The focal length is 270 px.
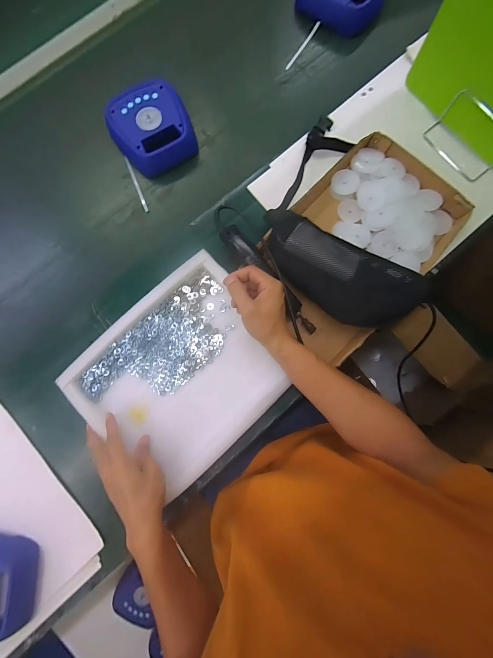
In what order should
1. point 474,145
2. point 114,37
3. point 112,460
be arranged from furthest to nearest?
point 114,37
point 474,145
point 112,460

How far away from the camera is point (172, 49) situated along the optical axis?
68.4 centimetres

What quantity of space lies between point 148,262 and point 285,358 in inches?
13.77

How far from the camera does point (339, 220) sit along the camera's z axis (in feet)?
1.77

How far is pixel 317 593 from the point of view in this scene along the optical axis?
240 millimetres

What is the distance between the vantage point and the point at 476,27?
1.485 feet

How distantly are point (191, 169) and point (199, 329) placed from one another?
35.6 centimetres

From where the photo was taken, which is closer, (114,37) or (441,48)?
(441,48)

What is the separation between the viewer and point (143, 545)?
1.245 ft

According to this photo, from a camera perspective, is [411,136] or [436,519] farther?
[411,136]

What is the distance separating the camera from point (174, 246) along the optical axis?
0.56 meters

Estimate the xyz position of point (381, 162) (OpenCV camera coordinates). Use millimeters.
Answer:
(268, -331, 529)

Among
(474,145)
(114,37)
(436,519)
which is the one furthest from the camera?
(114,37)

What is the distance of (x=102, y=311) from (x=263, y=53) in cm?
78.0

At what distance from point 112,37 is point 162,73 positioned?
0.399ft

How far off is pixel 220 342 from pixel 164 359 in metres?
0.10

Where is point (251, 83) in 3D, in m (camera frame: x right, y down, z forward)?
(0.015, -0.681, 0.746)

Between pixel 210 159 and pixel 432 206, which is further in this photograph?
pixel 210 159

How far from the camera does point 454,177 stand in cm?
56.4

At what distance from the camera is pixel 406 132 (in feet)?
1.86

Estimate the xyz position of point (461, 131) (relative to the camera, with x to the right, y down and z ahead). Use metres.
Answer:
(0.444, -0.407, 0.547)

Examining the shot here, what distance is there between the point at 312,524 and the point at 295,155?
0.65m

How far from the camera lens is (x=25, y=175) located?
70.8cm
